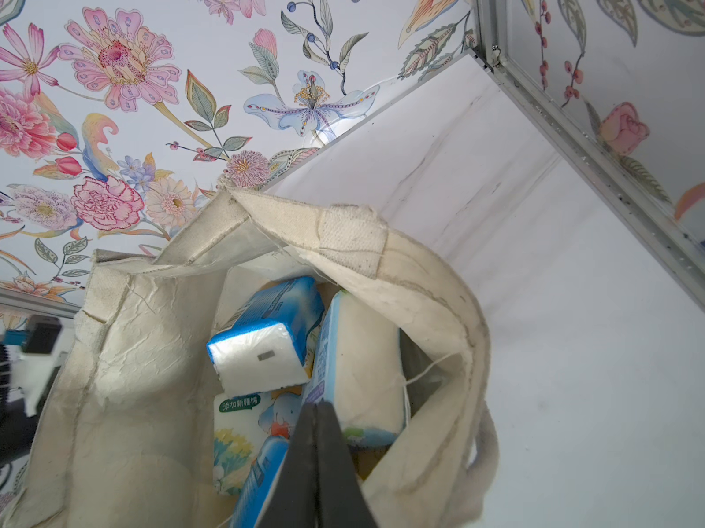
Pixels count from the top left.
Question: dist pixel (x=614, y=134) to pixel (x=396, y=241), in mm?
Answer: 371mm

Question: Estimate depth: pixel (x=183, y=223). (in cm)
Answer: 66.0cm

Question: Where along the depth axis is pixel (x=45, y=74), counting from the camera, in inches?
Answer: 14.5in

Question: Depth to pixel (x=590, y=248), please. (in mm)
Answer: 330mm

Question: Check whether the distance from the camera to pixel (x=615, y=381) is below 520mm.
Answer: yes

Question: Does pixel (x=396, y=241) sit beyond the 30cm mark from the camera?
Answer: no

